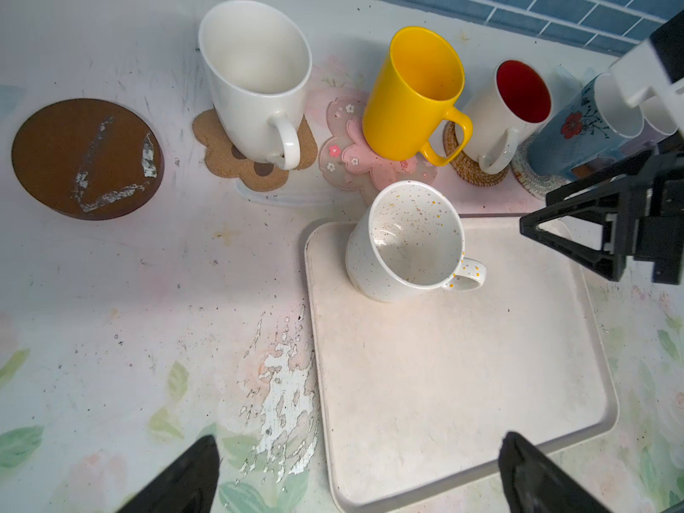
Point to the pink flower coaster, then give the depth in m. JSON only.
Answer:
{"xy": [357, 164], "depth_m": 0.350}

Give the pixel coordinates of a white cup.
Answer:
[255,80]

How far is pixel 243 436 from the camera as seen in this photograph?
252 millimetres

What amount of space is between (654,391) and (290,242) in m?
0.544

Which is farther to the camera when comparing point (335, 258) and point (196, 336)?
point (335, 258)

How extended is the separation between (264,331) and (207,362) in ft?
0.173

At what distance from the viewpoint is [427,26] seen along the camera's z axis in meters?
0.444

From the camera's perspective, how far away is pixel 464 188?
383mm

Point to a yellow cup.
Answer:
(416, 89)

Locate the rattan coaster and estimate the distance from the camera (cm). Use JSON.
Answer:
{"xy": [469, 169], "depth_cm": 38.8}

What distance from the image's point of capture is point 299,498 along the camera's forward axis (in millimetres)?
248

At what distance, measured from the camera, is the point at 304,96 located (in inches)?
9.65

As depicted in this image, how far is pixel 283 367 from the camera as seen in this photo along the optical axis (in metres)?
0.274

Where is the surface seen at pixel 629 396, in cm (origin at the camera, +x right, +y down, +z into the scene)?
(39.8, 18.1, 36.2)

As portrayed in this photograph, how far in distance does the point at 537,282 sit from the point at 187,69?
19.02 inches

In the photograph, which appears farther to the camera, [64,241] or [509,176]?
[509,176]

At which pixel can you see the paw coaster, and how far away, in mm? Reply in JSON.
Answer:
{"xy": [224, 151], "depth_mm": 310}

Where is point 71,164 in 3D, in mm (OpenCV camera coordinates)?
(-235, -75, 272)

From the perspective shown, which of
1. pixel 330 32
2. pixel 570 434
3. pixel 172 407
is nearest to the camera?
pixel 172 407

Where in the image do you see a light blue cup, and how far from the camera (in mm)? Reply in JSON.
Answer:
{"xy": [571, 142], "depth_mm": 345}

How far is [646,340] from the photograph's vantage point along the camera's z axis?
0.396 m

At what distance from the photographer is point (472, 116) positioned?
355 millimetres

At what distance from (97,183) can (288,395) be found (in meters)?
0.246
